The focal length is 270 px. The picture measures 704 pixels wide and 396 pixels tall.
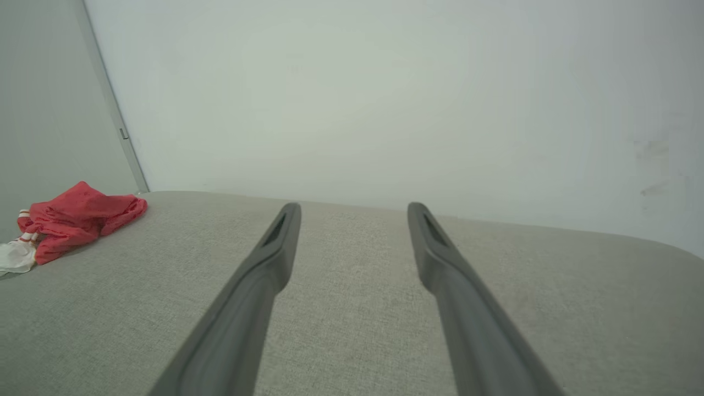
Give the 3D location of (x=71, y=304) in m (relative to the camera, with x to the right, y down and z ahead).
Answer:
(-0.320, 0.126, 0.289)

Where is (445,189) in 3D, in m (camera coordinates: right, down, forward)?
(0.218, -0.014, 0.613)

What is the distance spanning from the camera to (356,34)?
0.551 metres

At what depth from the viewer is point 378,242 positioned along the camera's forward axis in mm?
375

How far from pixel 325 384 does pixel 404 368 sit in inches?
2.53

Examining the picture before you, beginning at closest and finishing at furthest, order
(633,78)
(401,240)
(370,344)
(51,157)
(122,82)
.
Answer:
(370,344) < (401,240) < (633,78) < (51,157) < (122,82)

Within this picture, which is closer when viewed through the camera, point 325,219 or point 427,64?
point 325,219

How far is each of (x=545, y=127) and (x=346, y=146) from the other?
41.4 cm

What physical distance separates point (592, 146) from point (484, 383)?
2.078 feet

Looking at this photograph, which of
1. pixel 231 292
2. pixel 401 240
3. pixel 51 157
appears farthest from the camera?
pixel 51 157

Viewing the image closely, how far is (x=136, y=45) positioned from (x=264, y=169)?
50.6 cm

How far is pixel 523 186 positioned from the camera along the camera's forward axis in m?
0.559

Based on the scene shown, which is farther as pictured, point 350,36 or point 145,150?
point 145,150

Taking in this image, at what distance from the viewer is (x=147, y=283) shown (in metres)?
0.315

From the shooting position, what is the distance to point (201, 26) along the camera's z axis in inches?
25.54

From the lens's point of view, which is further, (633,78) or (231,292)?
(633,78)

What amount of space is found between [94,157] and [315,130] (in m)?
0.701

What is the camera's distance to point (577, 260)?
33.2cm

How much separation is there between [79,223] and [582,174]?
89.4 cm

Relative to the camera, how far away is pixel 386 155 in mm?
626

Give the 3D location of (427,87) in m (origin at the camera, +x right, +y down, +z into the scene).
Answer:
(0.158, -0.221, 0.547)

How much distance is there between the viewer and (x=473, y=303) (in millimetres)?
65

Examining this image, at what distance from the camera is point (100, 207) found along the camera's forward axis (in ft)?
1.337
